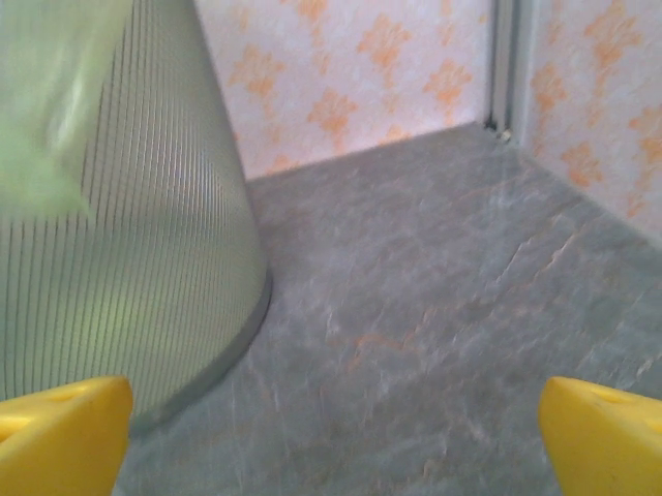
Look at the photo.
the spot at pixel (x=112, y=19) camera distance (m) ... 0.137
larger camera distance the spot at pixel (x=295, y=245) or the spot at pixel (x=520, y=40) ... spot at pixel (x=520, y=40)
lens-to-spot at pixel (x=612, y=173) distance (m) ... 0.369
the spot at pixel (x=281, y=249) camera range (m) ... 0.340
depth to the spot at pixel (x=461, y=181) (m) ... 0.374
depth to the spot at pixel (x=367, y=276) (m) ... 0.295
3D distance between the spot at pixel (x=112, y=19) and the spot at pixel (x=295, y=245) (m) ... 0.223
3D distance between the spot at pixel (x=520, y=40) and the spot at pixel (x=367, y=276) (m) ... 0.330
